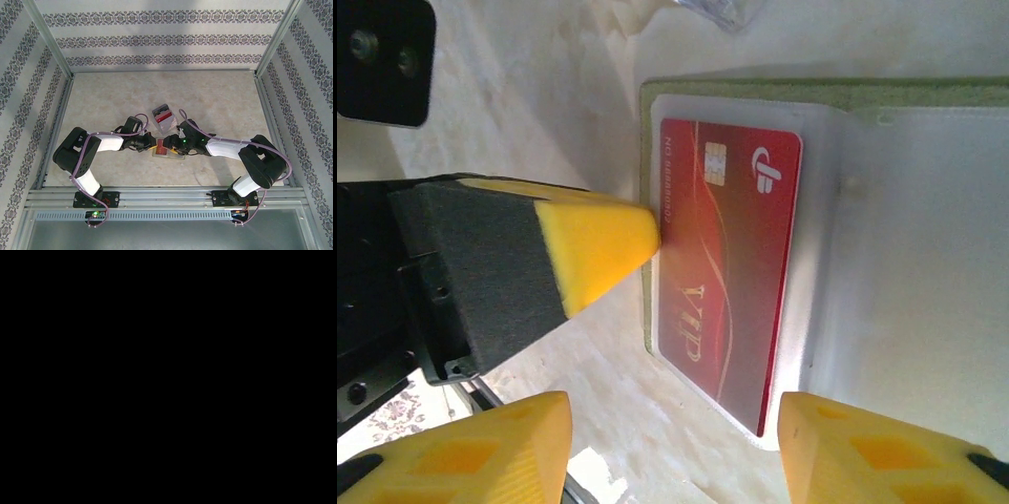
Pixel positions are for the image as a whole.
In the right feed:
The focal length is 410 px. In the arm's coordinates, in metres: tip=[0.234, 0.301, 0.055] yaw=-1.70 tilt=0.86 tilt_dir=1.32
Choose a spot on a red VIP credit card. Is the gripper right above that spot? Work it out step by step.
Red VIP credit card: at (731, 263)
Going straight down, the gripper lands at: (761, 359)
Offset right in the picture ≈ -0.012 m
Offset up in the picture ≈ 0.025 m
Picture right, in the arm's axes = (cos(yaw), sin(yaw)) = (cos(-1.70), sin(-1.70)) = (-0.129, -0.992)
Picture up, in the arm's axes = (-sin(yaw), cos(yaw)) = (0.992, -0.129)
Move = offset right × picture right + offset up × picture up = -0.012 × (-0.129, -0.992) + 0.025 × (0.992, -0.129) = (0.026, 0.009) m
Target = tip + move = (0.234, 0.301) + (0.026, 0.009) = (0.260, 0.310) m
Distance to move = √(0.026² + 0.009²) = 0.028 m
Lined up (within 0.02 m)? 0.028 ≥ 0.02, so no
